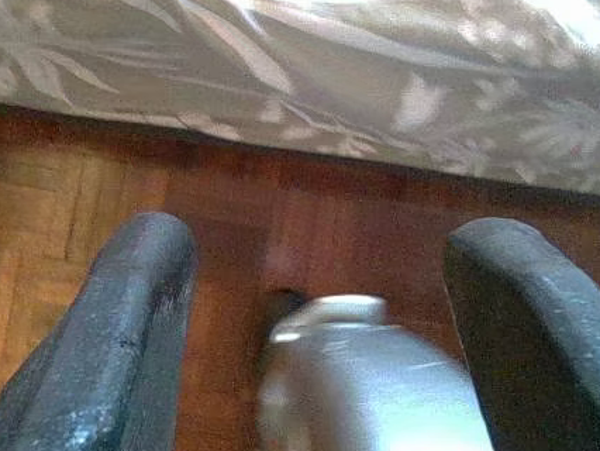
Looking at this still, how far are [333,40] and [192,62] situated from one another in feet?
0.266

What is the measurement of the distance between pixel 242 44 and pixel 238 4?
0.87 inches

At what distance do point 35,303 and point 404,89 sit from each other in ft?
1.787

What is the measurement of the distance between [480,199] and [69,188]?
500 millimetres

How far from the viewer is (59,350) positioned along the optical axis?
0.062 meters

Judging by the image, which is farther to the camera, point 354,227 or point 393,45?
point 354,227

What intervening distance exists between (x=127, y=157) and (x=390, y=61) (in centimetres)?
45.1

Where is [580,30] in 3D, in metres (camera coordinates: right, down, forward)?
(0.136, -0.095, 0.276)

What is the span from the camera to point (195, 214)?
680 millimetres

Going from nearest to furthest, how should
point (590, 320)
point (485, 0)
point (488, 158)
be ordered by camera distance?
point (590, 320) < point (485, 0) < point (488, 158)

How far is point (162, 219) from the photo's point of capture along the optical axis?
9.4cm

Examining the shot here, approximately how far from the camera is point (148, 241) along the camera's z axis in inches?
3.35

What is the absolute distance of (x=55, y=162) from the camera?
2.188ft

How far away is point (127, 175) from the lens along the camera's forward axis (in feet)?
2.205

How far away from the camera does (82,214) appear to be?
2.204 ft

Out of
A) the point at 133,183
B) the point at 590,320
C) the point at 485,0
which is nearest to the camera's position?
the point at 590,320

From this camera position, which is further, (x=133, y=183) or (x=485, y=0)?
(x=133, y=183)

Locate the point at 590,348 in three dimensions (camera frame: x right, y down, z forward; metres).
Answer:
(0.032, 0.014, 0.064)

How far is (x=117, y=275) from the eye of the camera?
7.4 centimetres

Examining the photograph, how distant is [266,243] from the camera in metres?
0.685

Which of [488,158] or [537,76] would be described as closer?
[537,76]

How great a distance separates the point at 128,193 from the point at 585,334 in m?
0.655

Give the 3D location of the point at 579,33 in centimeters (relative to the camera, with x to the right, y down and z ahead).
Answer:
(13.6, -9.4, 27.6)
